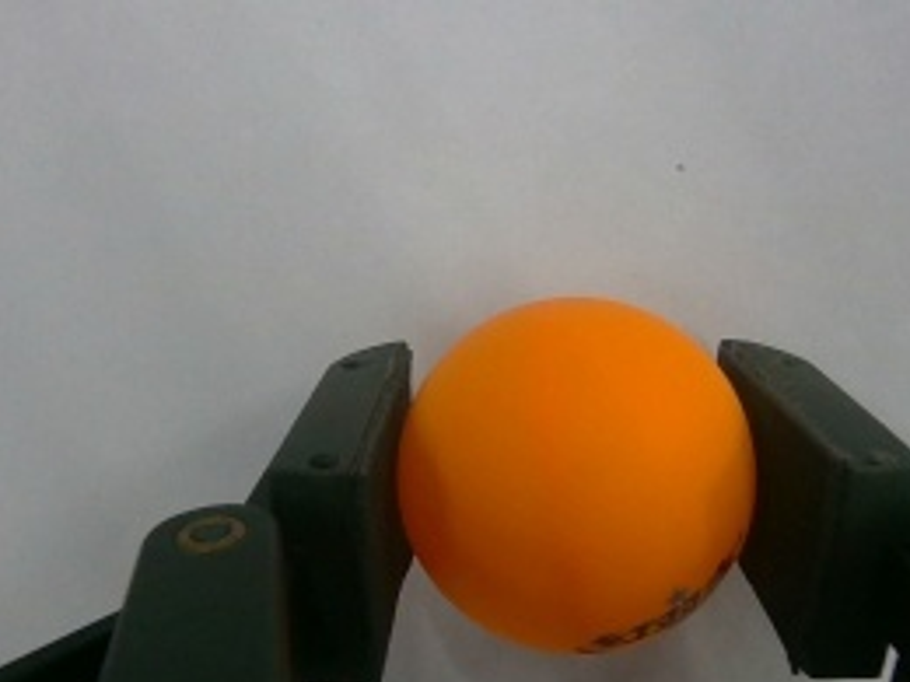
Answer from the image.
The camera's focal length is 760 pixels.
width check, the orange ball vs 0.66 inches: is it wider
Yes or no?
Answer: Yes.
